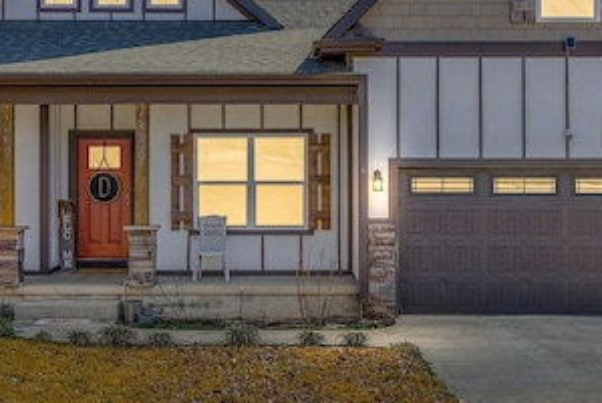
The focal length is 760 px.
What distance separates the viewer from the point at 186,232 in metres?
12.3

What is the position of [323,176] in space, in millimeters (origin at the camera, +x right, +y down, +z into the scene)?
(351, -409, 12373)

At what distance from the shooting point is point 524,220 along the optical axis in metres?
11.6

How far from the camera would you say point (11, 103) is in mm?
11252

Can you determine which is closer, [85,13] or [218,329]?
[218,329]

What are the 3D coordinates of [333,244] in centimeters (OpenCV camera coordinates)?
(51, 70, 1242)

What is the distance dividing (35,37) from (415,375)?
826cm

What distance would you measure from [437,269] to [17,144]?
699 centimetres

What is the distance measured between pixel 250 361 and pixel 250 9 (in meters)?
6.62

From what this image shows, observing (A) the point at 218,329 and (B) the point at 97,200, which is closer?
(A) the point at 218,329

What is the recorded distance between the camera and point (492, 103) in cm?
1135

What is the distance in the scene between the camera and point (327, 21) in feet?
44.4

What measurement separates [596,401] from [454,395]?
133 centimetres

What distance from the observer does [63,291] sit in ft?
35.6

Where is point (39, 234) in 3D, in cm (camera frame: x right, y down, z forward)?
(-425, 54, 1230)

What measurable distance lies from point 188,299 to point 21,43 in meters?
4.97

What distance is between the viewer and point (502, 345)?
977 centimetres

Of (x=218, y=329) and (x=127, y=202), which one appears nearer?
(x=218, y=329)

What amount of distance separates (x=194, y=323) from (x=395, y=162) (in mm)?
3760

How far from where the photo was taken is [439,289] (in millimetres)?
11663

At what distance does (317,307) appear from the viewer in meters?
11.2
